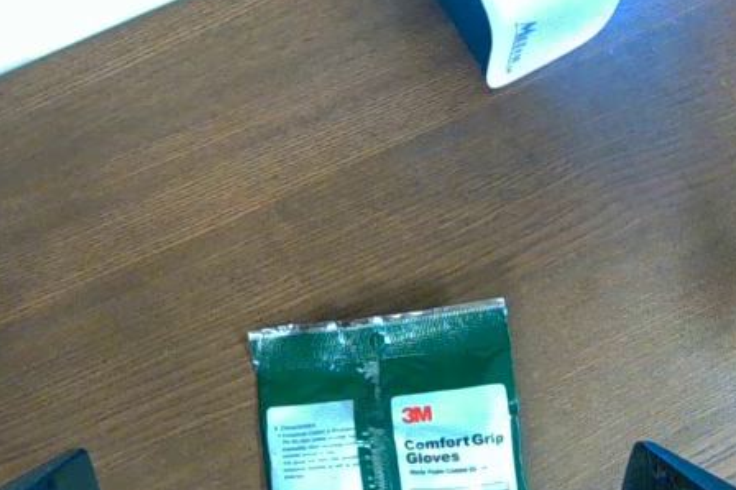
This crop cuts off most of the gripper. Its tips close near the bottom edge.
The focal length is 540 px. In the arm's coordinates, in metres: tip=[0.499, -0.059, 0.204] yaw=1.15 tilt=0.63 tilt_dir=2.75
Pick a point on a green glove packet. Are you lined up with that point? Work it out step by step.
Green glove packet: pixel (388, 441)
Going straight down, the gripper lands at: (369, 413)
Error right in the picture: about 0.011 m
Error up in the picture: about -0.014 m
Picture right, in the arm's axes = (cos(yaw), sin(yaw)) = (cos(1.15), sin(1.15)) = (0.408, 0.913)
Picture up, in the arm's axes = (-sin(yaw), cos(yaw)) = (-0.913, 0.408)
Move = error right * picture right + error up * picture up = 0.011 * (0.408, 0.913) + (-0.014) * (-0.913, 0.408) = (0.017, 0.004) m
New position = tip + move = (0.499, -0.059) + (0.017, 0.004) = (0.516, -0.055) m
Distance to move = sqrt(0.017^2 + 0.004^2) = 0.017 m
Lined up (within 0.02 m)? 0.017 < 0.02, so yes
